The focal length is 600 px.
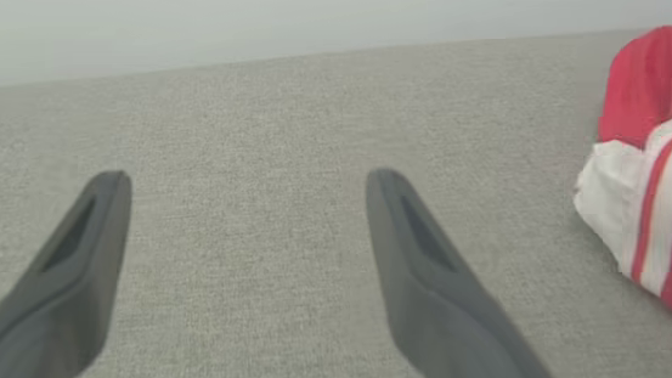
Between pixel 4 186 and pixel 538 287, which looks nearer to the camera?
pixel 538 287

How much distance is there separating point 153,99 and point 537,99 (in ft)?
0.846

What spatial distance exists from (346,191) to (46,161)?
0.613 feet

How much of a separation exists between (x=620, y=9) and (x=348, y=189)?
0.553 m

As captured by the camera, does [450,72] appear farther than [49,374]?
Yes

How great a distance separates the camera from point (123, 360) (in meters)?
0.232

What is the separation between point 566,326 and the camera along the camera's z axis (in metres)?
0.243

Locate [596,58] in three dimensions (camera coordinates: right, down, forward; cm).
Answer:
(18.3, -9.3, 43.7)

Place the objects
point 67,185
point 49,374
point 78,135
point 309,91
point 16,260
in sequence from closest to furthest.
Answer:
point 49,374, point 16,260, point 67,185, point 78,135, point 309,91

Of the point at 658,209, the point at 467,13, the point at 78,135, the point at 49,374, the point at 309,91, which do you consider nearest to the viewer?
the point at 49,374

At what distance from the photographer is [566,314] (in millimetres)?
248

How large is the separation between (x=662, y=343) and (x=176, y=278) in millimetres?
195

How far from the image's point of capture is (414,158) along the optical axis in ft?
1.088

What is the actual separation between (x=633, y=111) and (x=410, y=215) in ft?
0.906

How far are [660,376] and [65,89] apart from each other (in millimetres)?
417

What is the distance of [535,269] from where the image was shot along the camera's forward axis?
0.266m

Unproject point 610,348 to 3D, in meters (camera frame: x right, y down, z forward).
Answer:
(0.101, 0.059, 0.236)

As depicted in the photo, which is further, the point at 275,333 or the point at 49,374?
the point at 275,333

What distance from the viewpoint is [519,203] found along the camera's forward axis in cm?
30.1

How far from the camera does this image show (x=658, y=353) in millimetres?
235

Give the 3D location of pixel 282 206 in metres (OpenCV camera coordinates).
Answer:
(-0.028, 0.008, 0.303)

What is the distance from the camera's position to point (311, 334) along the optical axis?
0.241m

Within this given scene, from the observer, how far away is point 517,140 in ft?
1.135
